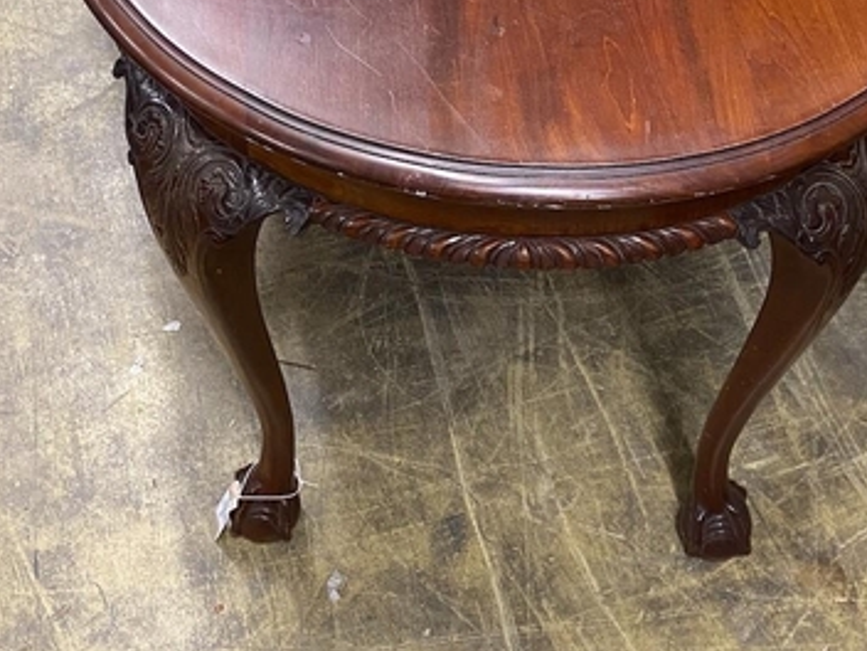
[request] Which is further into the scene, the spot at pixel [747, 516] or the spot at pixel [225, 267]?
[reply] The spot at pixel [747, 516].
[request] Which is further into the scene, the spot at pixel [387, 519] or the spot at pixel [690, 25]?
[reply] The spot at pixel [387, 519].
[request] What distance is the table leg @ [220, 272] from the camera at, in meters?
[reply] 1.73 m.
[request] the depth at the ball and claw foot @ [717, 528], in meters?
[reply] 1.99 m.
[request] If I drew a straight line from the ball and claw foot @ [717, 528] to the table leg @ [220, 272], how long would it be, in meters?
[reply] 0.57 m.
